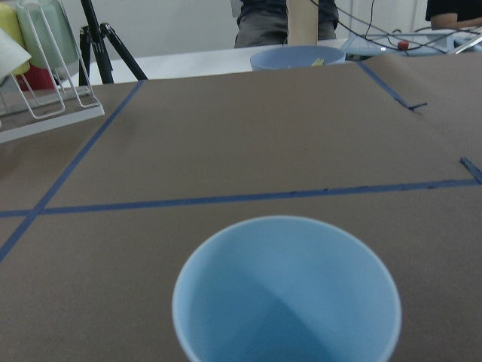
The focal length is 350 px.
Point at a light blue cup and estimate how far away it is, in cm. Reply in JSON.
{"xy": [276, 288], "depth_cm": 16.2}
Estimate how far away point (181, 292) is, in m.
0.127
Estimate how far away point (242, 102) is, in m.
0.511
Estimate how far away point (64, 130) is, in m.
0.482
